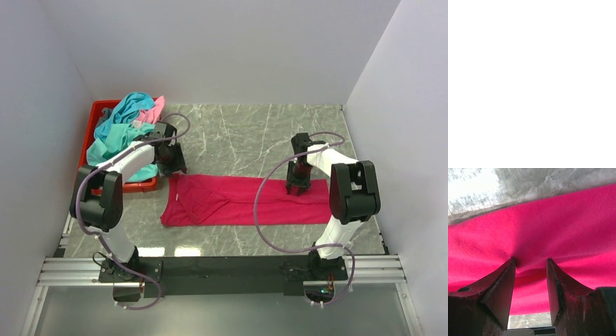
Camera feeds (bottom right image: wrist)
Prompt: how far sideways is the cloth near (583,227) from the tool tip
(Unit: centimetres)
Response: 4.3 right

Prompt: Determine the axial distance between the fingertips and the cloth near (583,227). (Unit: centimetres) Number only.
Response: 0.6

